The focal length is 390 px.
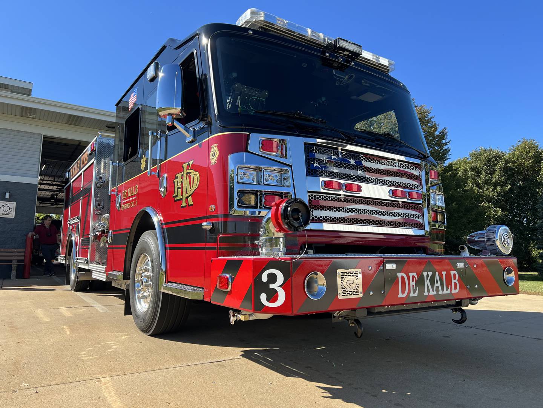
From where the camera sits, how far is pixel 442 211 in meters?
3.78

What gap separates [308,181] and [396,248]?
1156mm

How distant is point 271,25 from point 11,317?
4.58 m

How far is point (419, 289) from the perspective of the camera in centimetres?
263

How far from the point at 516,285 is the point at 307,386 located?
2014mm

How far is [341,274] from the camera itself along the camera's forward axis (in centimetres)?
232

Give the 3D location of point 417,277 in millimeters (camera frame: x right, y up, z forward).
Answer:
(987, -496, 2637)

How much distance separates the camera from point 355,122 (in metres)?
3.56

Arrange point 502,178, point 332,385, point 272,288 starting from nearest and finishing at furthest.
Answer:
point 272,288
point 332,385
point 502,178

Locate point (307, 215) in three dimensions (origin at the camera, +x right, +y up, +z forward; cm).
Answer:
(21, -7, 229)

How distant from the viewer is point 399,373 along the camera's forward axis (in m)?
2.93

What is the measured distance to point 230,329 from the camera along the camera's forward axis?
4289 mm

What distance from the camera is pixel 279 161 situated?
2760 millimetres

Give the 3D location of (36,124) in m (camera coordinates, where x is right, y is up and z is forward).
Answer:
(-6.99, 2.37, 11.62)

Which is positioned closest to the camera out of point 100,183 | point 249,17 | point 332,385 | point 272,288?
point 272,288

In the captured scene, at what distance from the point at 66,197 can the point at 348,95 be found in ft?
25.6

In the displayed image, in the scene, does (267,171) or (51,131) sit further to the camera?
(51,131)

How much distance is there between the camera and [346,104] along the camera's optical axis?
11.9 feet

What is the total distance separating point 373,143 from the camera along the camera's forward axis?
3.32m

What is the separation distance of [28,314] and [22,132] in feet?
27.8

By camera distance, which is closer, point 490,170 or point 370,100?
point 370,100

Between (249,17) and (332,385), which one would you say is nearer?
(332,385)

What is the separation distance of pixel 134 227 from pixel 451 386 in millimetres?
3244
